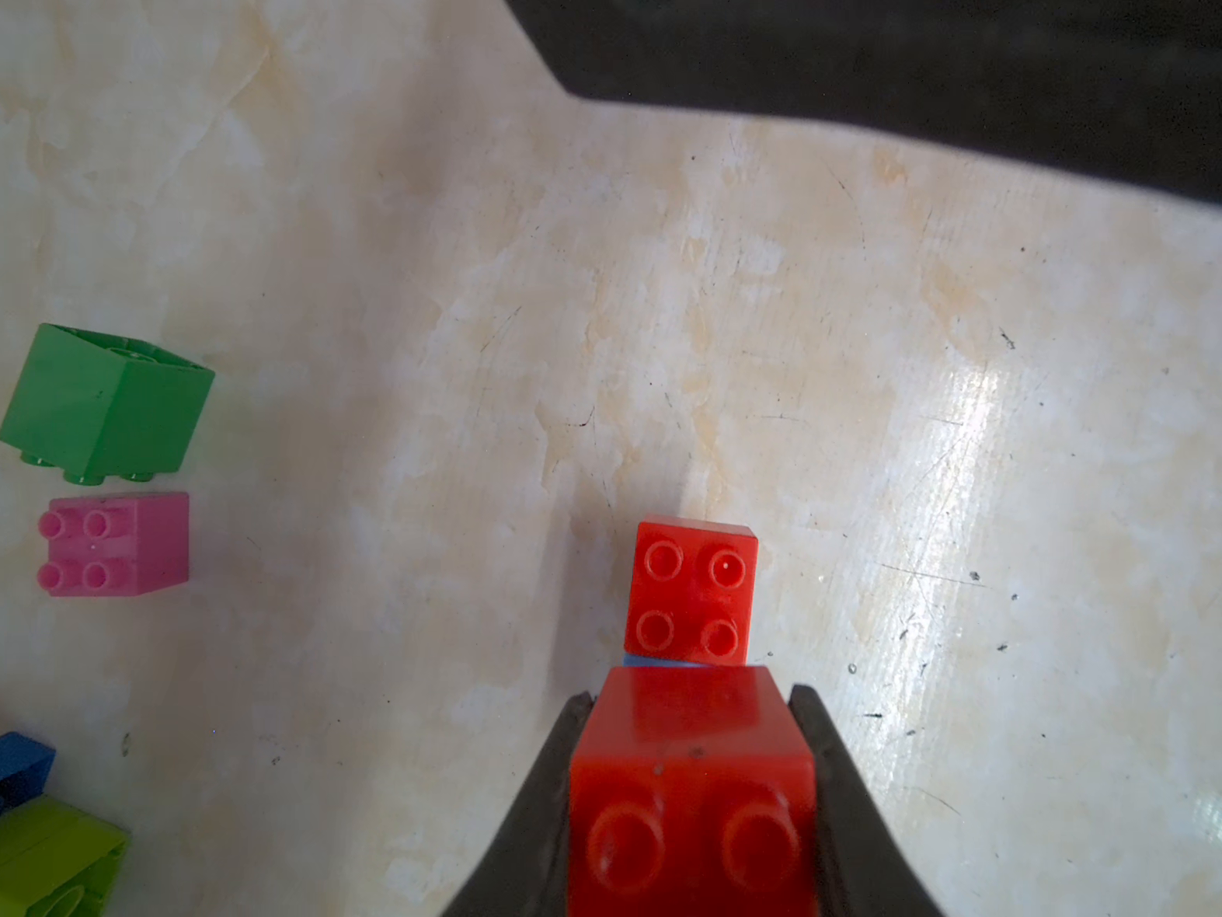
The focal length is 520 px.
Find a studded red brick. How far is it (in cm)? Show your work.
Position in the image: (691, 590)
Edges: (631, 584), (752, 597)
Size in the image = √((752 - 631)² + (597 - 584)²) = 122 px
Actual size ≈ 3.1 cm
Distance from the camera = focal length × actual size / size in the image = 520 × 3.1 / 122 = 13.2 cm
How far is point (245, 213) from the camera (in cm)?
19.9
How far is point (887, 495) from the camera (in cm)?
19.2
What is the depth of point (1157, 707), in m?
0.188
